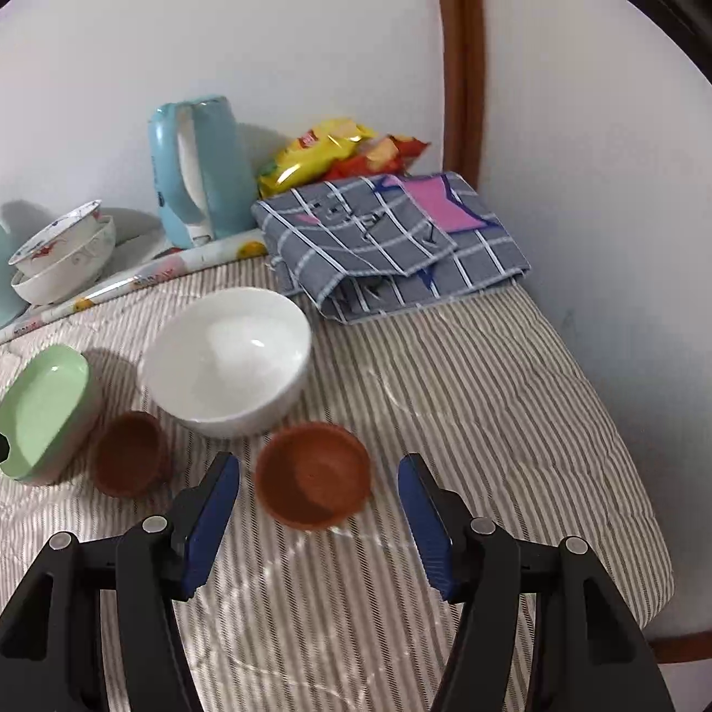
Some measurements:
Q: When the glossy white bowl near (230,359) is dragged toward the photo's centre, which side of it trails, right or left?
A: Left
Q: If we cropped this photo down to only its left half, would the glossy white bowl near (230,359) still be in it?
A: Yes
